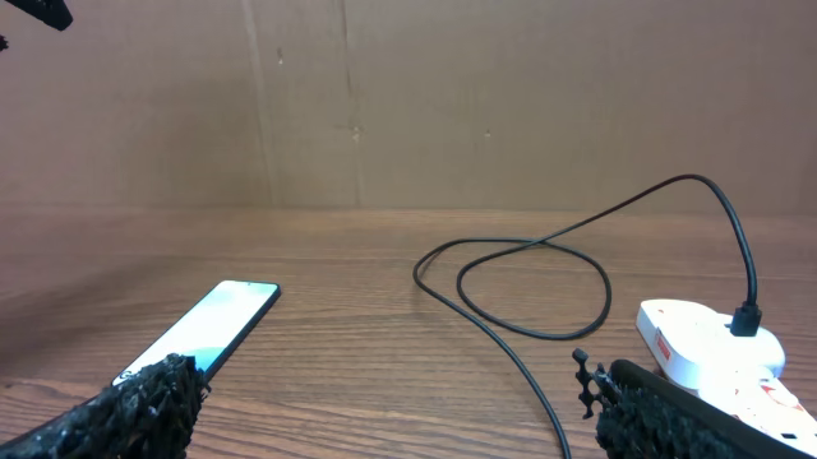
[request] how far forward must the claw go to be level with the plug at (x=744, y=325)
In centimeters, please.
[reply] 15.2 centimetres.
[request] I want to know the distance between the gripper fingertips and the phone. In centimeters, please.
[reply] 34.8 centimetres.
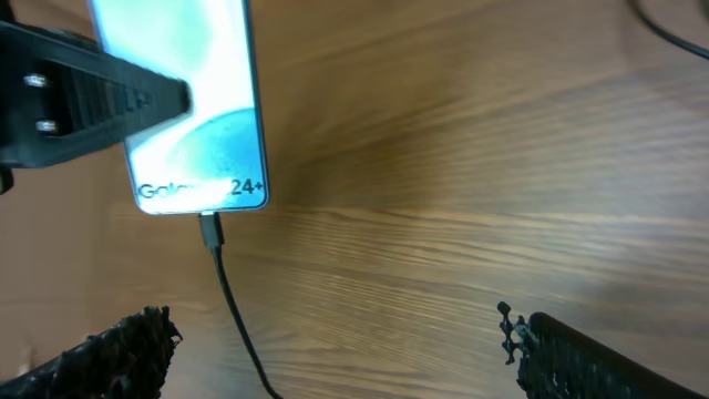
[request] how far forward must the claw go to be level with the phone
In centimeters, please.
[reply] 11.6 centimetres.
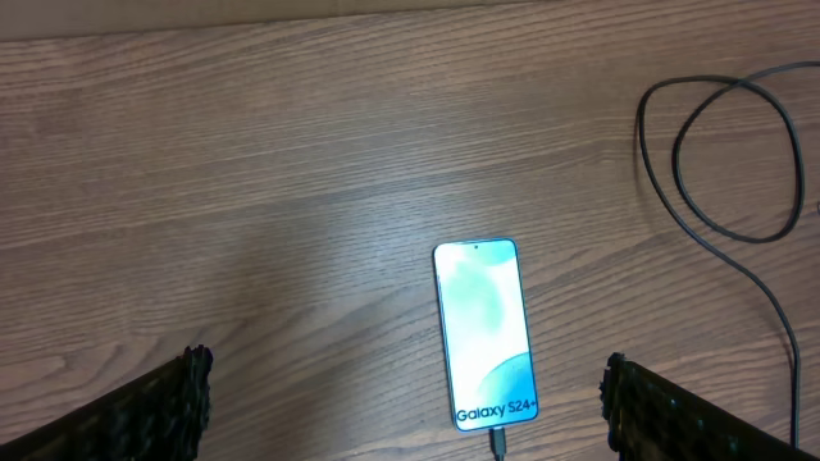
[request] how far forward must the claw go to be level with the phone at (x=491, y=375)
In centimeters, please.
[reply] 19.2 centimetres.
